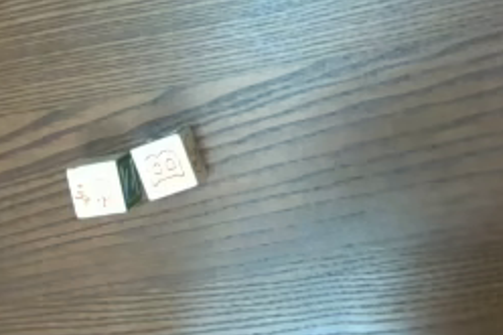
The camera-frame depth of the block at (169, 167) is 35.7 centimetres.
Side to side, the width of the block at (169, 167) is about 3.3 centimetres.
